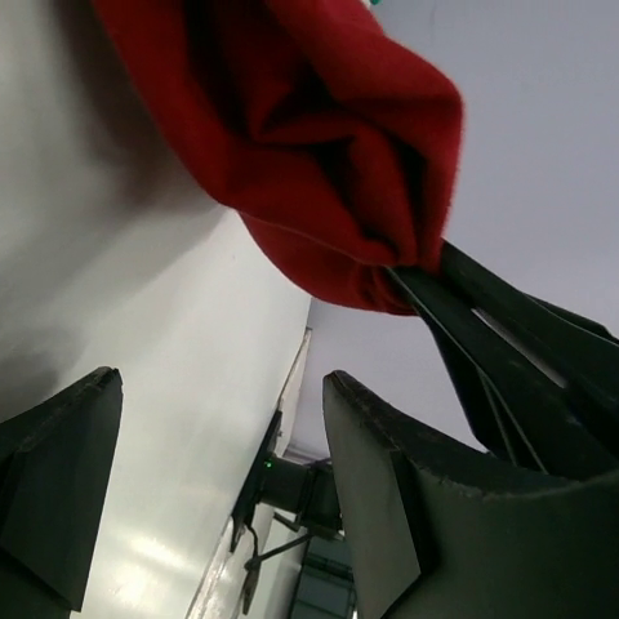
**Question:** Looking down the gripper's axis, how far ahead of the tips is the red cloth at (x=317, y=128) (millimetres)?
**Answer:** 21 millimetres

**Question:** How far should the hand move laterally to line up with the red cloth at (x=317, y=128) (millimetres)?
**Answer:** 23 millimetres right

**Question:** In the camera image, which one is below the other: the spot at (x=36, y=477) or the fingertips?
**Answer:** the spot at (x=36, y=477)

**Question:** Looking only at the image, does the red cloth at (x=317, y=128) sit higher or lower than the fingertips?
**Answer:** higher

